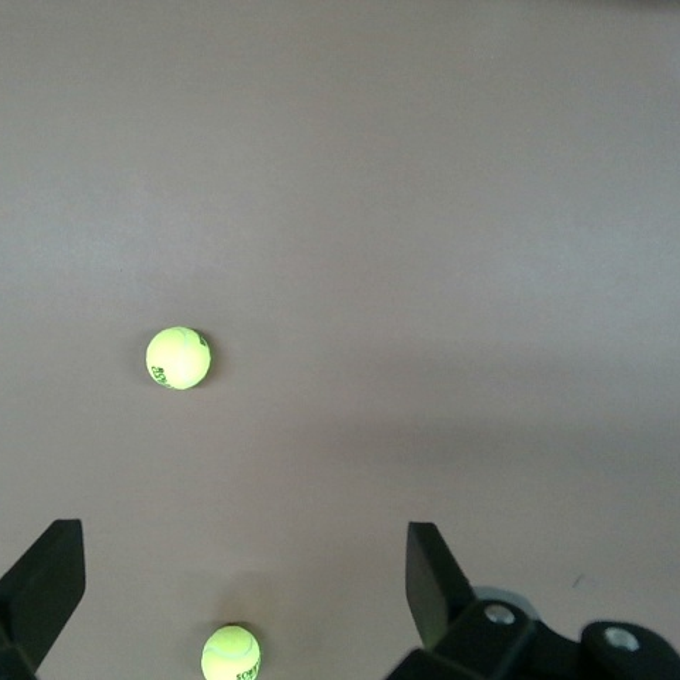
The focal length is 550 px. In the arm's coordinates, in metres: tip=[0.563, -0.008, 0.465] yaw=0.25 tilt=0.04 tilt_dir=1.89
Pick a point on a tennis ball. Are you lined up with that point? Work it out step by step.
Tennis ball: pixel (179, 354)
Where the gripper would land: (272, 379)
Offset right in the picture ≈ -0.096 m
Offset up in the picture ≈ 0.034 m
Picture right, in the arm's axes = (cos(yaw), sin(yaw)) = (cos(0.25), sin(0.25)) = (0.969, 0.247)
Picture up, in the arm's axes = (-sin(yaw), cos(yaw)) = (-0.247, 0.969)
Move = offset right × picture right + offset up × picture up = -0.096 × (0.969, 0.247) + 0.034 × (-0.247, 0.969) = (-0.101, 0.009) m
New position = tip + move = (0.563, -0.008) + (-0.101, 0.009) = (0.462, 0.001) m
Length of the move = √((-0.101)² + 0.009²) = 0.101 m
Lined up (within 0.02 m)? 0.101 ≥ 0.02, so no
